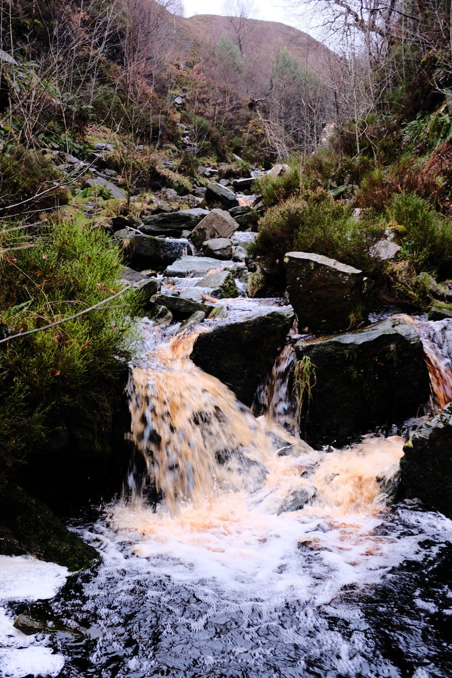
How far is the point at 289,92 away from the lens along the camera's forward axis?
76.2 ft

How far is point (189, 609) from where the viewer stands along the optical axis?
83.5 inches

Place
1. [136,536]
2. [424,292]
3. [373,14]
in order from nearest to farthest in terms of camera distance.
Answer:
[136,536], [424,292], [373,14]

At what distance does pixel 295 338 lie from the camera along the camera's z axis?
16.0ft

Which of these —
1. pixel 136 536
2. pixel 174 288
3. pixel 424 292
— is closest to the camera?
pixel 136 536

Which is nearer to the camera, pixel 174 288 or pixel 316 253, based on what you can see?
pixel 316 253

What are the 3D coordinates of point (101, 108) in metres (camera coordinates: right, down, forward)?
(-4.91, -9.04, 14.94)

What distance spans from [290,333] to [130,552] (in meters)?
3.18

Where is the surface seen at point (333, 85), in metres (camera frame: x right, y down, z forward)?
(3.18, -7.51, 11.31)

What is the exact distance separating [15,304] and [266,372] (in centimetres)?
284

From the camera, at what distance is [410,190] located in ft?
22.0

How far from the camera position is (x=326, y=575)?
239 cm

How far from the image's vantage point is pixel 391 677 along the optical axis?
1642 millimetres

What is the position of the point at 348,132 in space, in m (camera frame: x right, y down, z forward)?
(3.35, -5.68, 10.48)

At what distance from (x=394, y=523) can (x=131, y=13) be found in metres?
19.7

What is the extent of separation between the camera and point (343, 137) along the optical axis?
10.9 meters

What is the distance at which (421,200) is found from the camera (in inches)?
236

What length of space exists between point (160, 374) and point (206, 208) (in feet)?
36.2

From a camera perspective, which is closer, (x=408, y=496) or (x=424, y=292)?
(x=408, y=496)

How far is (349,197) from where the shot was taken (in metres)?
8.80

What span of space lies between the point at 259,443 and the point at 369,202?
5282 millimetres

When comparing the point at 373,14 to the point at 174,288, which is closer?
the point at 174,288

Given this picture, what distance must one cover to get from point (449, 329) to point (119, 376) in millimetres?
3691
